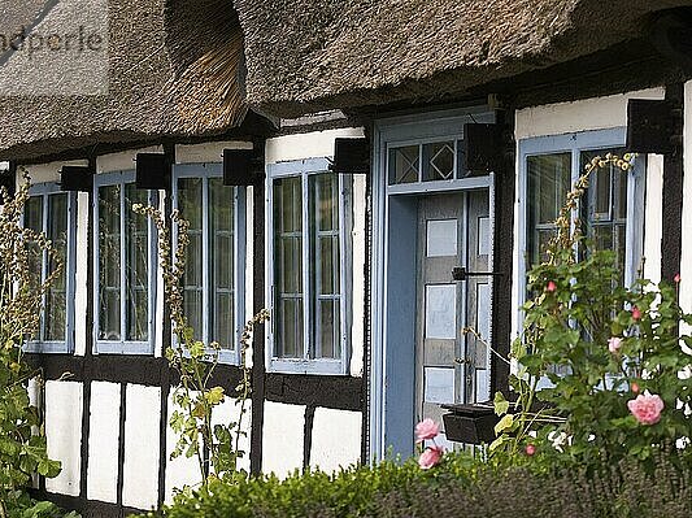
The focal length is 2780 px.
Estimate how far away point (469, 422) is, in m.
12.798
